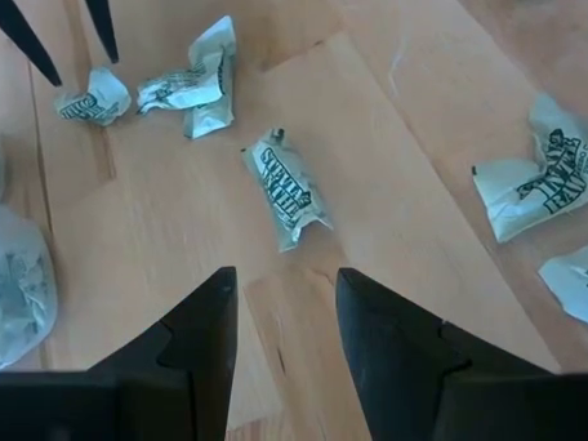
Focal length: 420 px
**Question:** quick check: the packet located at (528, 194) left or right of the tool tip
A) right
B) left
**Answer:** A

**Question:** If the end effector travels 0.015 m straight along where it's pointed, does it stop short of the packet located at (528, 194)?
A) Yes
B) No
**Answer:** A

**Question:** Please tell me how far I should go up or down in the gripper frame to center on the packet located at (528, 194). I need it in metres.
**Answer:** Up: 0.015 m

